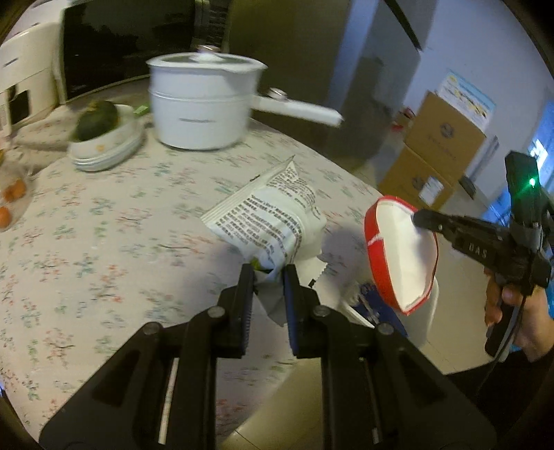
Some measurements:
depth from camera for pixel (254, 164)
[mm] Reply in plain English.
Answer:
Pixel (254, 164) lies at roughly 397 mm from the camera.
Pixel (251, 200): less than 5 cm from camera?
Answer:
No.
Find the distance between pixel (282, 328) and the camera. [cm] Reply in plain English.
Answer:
The range from the camera to pixel (282, 328) is 20.8 cm.
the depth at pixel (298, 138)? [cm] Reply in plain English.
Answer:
The z-distance from the camera to pixel (298, 138) is 64.7 cm.
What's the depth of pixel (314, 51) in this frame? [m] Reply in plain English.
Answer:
Pixel (314, 51) sits 0.452 m from the camera.
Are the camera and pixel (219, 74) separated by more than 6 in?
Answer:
Yes.
